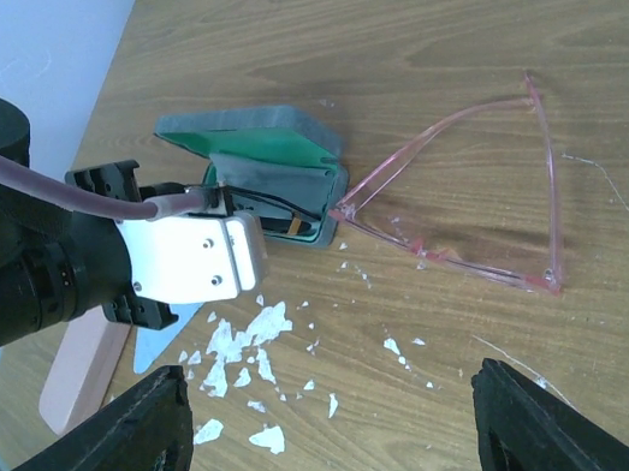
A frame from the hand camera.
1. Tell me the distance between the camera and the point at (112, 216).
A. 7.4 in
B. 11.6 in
A.
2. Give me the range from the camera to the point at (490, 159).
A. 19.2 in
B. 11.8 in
B.
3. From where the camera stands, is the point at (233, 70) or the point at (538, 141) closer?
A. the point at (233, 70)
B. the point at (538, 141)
B.
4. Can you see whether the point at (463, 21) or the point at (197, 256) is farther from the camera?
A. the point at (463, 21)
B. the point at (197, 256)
A.
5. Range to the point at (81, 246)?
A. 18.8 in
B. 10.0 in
B.
